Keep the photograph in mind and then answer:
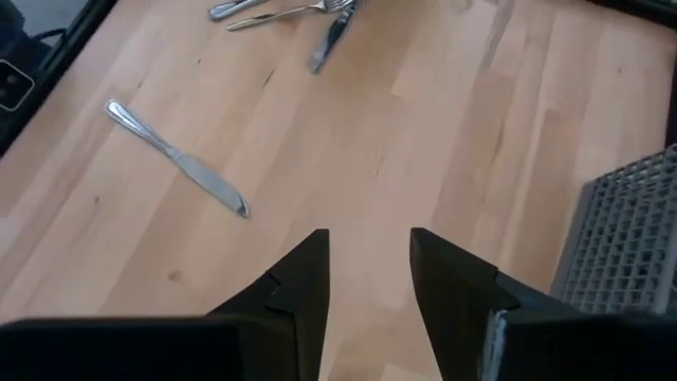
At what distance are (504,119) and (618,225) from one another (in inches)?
6.64

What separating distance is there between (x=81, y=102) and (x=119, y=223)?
16.1 centimetres

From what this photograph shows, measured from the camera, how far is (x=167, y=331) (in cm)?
3.3

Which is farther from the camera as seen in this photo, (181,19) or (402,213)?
(181,19)

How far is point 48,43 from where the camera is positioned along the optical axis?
1.329 ft

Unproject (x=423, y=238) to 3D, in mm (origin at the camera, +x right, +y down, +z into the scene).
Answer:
(24, 14, 95)

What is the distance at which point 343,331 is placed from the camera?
34.1cm

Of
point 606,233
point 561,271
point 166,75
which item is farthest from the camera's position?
point 166,75

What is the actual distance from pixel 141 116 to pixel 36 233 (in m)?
0.162

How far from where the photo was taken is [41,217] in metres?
0.361

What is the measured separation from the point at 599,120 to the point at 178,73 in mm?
521

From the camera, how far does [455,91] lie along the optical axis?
0.424m

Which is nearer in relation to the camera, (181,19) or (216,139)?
(216,139)

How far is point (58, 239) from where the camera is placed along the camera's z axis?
1.165 feet

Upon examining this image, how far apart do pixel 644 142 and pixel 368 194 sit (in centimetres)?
34.5

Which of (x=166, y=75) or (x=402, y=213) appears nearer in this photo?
(x=402, y=213)

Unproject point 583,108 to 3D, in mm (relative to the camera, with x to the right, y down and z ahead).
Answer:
(307, -101, 423)

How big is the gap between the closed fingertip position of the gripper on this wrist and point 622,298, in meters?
0.269

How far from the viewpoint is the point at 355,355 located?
33.5cm

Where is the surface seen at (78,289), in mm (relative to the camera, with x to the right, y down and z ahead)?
(-260, 101, 342)

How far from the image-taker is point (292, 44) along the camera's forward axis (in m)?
0.436

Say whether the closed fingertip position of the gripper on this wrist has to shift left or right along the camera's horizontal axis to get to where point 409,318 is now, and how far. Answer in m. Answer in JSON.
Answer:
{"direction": "right", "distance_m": 0.063}

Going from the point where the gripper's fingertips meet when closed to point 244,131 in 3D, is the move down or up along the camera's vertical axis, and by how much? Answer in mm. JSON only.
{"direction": "up", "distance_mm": 86}

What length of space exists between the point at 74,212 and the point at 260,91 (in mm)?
242

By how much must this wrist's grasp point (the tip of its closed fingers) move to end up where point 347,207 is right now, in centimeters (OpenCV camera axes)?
(0.1, 0.1, 26.8)

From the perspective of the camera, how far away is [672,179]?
0.275 metres

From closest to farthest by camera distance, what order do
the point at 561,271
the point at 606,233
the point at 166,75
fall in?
the point at 606,233
the point at 561,271
the point at 166,75
